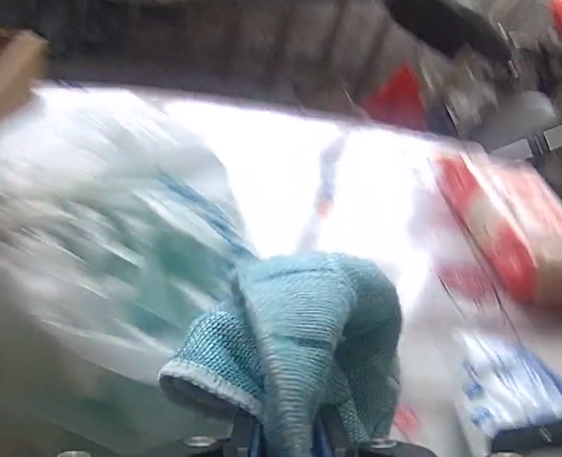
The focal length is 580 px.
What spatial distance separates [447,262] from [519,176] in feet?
0.51

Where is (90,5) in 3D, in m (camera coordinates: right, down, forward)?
(-0.530, -0.632, 1.490)

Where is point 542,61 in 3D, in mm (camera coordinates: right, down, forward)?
(694, -459, 1406)

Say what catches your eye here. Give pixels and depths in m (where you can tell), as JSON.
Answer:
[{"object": "teal cloth", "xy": [311, 312], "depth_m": 0.145}, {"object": "pack", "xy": [506, 381]}]

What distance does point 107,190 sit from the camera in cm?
27.2

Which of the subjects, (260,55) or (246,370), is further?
(260,55)

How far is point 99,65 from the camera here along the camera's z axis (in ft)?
5.13

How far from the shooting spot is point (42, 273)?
225mm

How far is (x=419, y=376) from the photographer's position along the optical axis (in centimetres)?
40.3

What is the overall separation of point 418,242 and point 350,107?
3.627 ft

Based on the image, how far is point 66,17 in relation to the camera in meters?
1.49

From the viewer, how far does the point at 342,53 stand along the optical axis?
174.7 centimetres

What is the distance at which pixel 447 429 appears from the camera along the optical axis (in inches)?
14.47

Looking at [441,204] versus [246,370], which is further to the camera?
[441,204]

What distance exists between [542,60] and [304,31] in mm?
695

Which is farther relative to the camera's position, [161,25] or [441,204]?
[161,25]

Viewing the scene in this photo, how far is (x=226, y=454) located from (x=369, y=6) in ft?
5.71

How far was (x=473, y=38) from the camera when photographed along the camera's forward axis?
3.934ft
